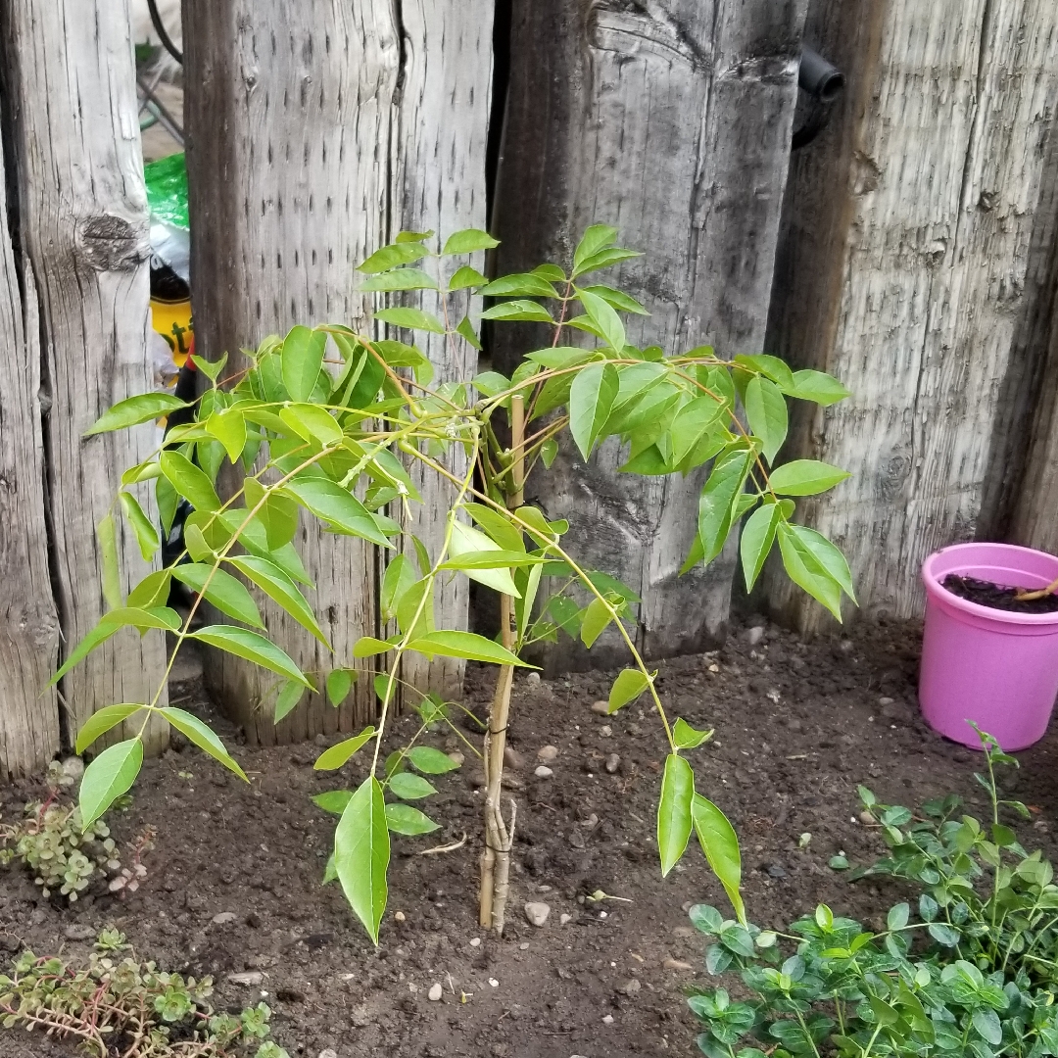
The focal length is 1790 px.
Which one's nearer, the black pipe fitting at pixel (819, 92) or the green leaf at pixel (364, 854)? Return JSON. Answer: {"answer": "green leaf"}
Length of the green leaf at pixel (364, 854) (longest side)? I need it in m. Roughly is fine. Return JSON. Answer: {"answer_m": 0.1}
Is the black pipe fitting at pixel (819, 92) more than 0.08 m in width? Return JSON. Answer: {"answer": false}
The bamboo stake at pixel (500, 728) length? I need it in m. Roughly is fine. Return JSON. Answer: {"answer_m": 0.5}
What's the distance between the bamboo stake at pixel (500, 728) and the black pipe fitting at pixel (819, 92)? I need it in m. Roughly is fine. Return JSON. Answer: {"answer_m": 0.8}
